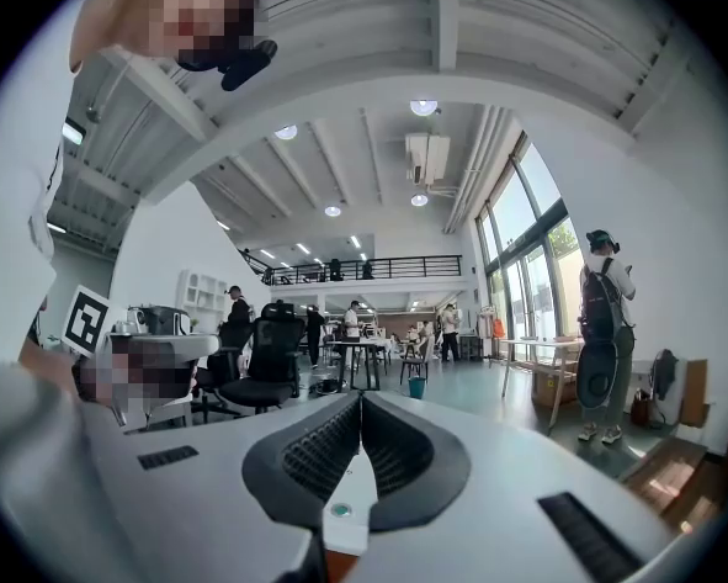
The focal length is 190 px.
How far into the scene is pixel (437, 238), counting from the camera (feet)? Answer in JSON. -> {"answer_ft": 24.1}
How far into the scene is pixel (484, 382), counting from the camera (feet)? Answer in JSON. -> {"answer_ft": 9.5}
How far into the scene is pixel (404, 276), counting from the camera (feet)? Answer in JSON. -> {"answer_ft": 24.0}
How far into the scene is pixel (416, 282), counting from the camera (feet)? Answer in JSON. -> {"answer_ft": 22.7}
